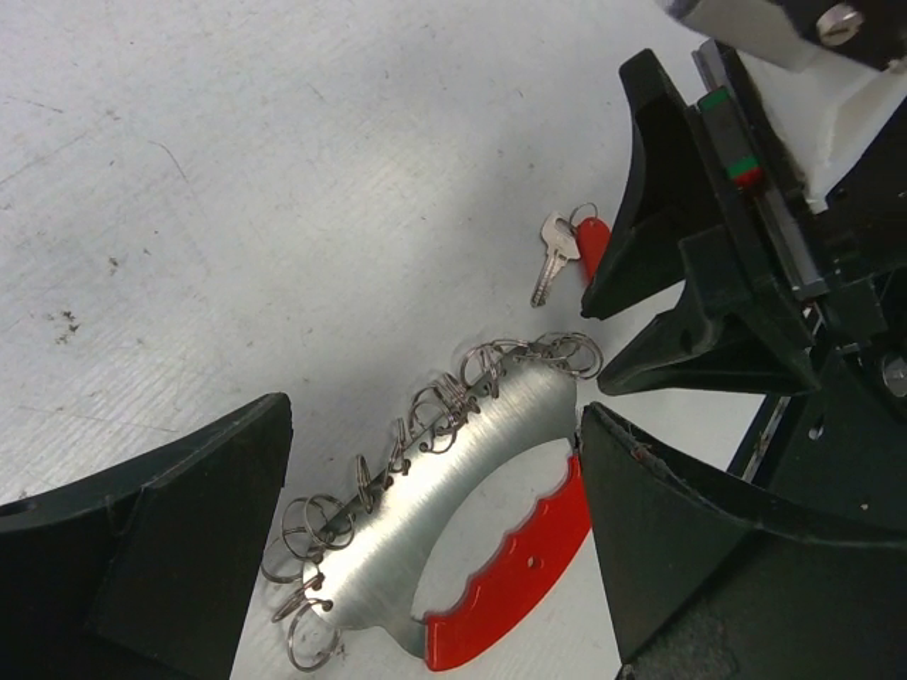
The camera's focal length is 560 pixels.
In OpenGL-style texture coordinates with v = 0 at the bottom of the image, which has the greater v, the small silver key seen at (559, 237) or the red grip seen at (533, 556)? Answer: the small silver key
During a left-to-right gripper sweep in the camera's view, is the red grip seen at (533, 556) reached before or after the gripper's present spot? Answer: after
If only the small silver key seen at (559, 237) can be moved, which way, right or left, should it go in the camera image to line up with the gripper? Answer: left
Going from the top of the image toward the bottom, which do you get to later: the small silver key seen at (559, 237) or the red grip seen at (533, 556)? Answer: the red grip
